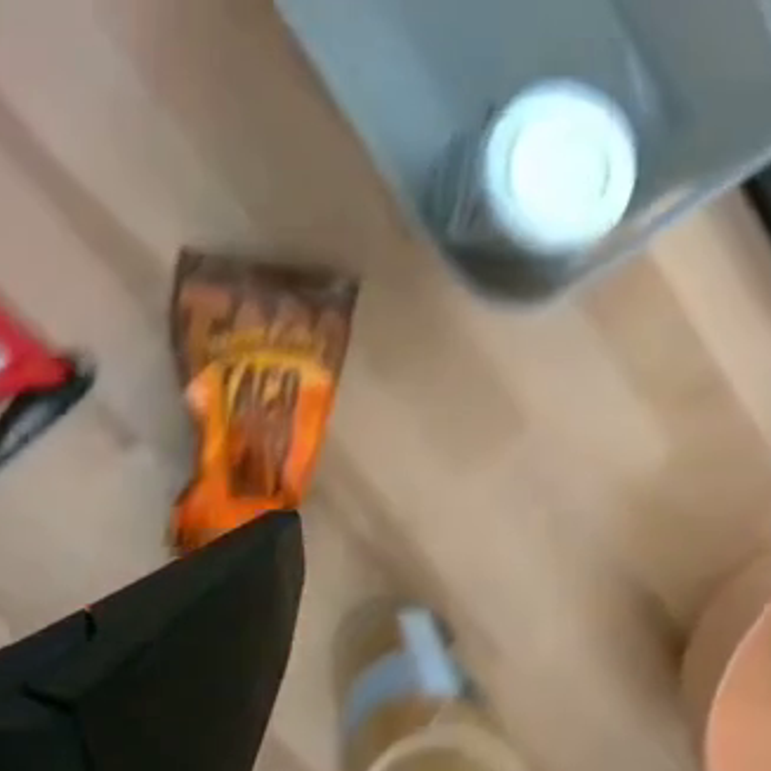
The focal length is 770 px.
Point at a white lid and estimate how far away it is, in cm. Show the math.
Location: (559, 140)
Endpoints: (558, 81), (558, 251)
Span in the image = 251 − 81 = 170 px
Real span ≈ 4.7 cm
Depth = focal length × real span ÷ span in the image = 770 × 4.7 ÷ 170 = 21.3 cm
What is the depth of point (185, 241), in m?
0.300
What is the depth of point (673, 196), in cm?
31.5
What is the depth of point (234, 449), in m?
0.280
